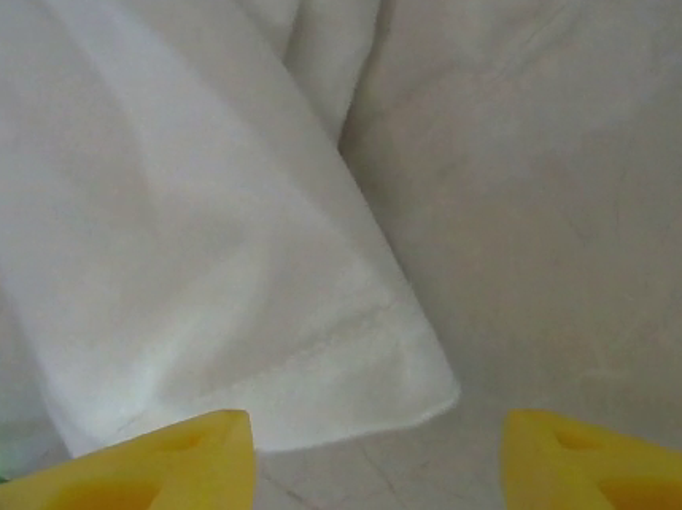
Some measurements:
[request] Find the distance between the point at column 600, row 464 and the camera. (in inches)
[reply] Somewhere near 2.9 in.
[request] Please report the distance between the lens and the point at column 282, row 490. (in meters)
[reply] Roughly 0.143 m from the viewpoint.
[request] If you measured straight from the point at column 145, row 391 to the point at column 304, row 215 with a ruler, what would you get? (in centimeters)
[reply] 6.6 cm
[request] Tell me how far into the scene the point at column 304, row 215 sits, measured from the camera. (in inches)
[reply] I'd estimate 4.3 in.
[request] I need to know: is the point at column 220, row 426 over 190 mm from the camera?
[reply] no
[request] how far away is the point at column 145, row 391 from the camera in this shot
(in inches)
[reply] The camera is 5.8 in from the point at column 145, row 391.
